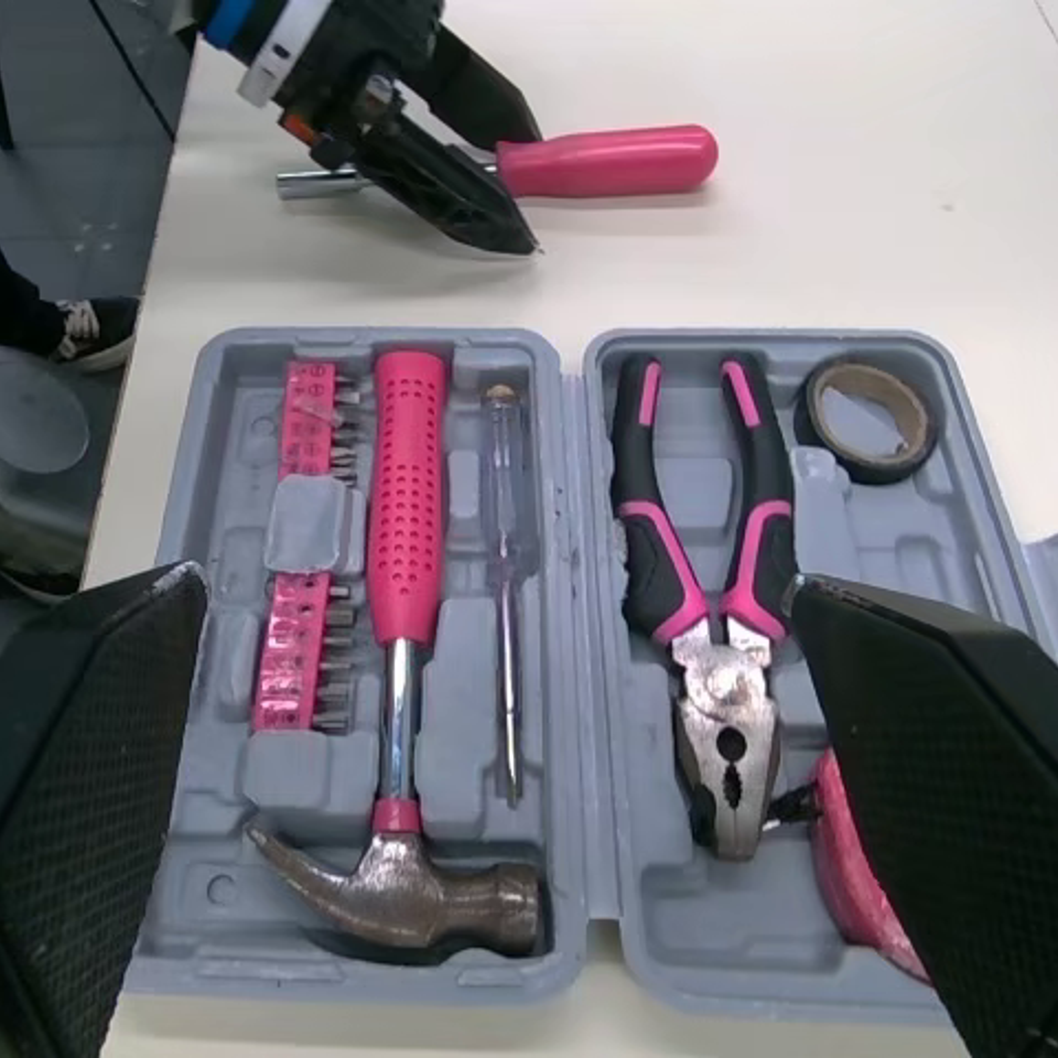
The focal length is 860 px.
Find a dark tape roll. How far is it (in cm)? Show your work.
Location: (849, 373)
Edges: (806, 379), (923, 463)
Size in the image = √((923 - 806)² + (463 - 379)²) = 144 px
Physical size ≈ 4.3 cm
Distance = focal length × physical size / size in the image = 860 × 4.3 / 144 = 25.7 cm
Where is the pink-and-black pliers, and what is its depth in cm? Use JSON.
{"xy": [728, 715], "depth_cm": 21.9}
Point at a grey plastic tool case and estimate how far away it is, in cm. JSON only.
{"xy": [728, 937], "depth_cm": 20.7}
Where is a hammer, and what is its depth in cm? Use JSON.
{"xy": [400, 902], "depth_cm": 20.0}
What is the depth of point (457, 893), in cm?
20.2
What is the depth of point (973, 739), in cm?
6.8
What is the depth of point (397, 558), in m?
0.24
